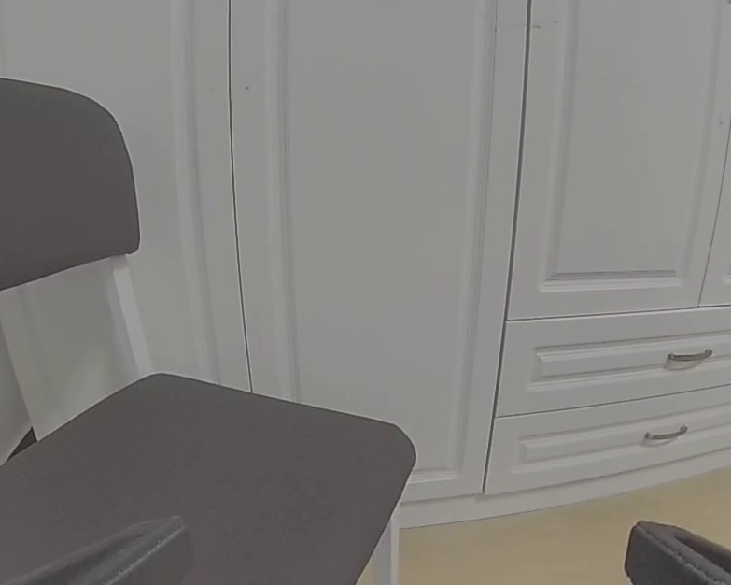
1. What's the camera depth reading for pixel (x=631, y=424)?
85.4 centimetres.
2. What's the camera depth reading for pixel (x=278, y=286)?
69.2 centimetres.
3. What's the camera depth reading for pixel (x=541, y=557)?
80.1 centimetres.
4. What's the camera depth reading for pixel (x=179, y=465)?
43.1 centimetres.
